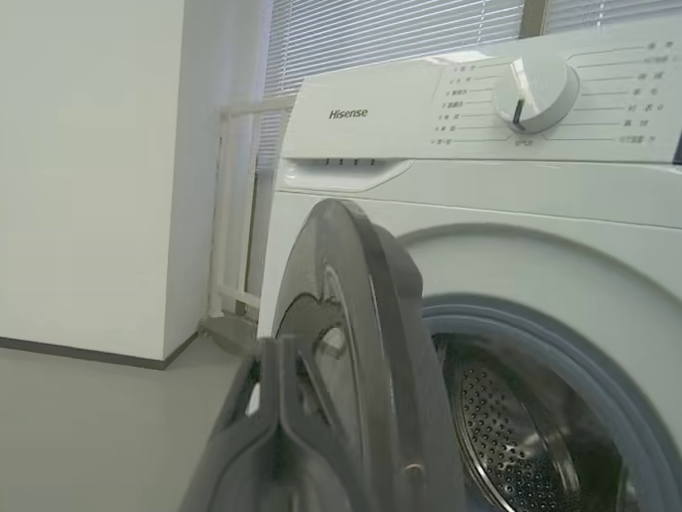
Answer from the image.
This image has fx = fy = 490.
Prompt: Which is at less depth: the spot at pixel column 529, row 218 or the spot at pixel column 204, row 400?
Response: spot at pixel column 529, row 218

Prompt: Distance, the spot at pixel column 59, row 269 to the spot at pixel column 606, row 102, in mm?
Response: 1575

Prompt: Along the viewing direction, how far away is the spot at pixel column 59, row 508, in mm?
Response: 821

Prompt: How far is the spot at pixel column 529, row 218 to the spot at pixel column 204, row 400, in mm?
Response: 1217

